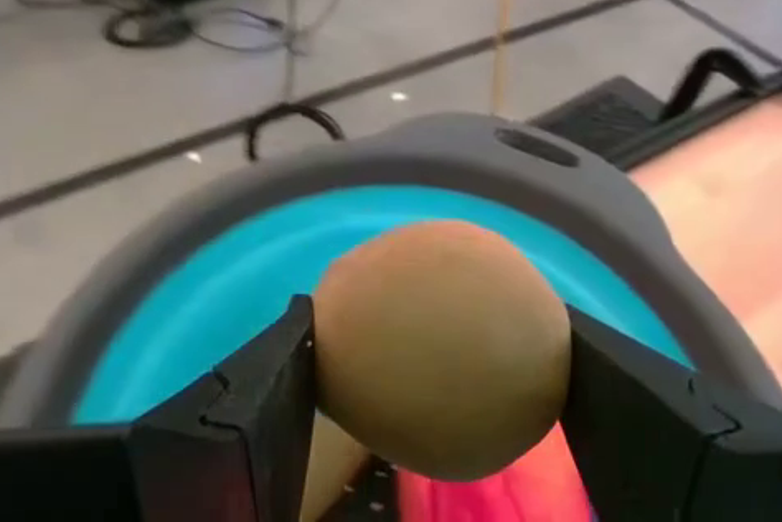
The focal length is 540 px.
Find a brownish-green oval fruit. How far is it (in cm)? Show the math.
Pixel: (444, 337)
Edge pixels: (438, 221), (447, 477)
Size in the image = √((447 − 438)² + (477 − 221)²) = 256 px
Physical size ≈ 4.4 cm
Depth = focal length × physical size / size in the image = 540 × 4.4 / 256 = 9.3 cm
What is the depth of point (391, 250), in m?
0.095
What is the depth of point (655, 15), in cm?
234.2
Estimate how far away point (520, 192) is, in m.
0.191
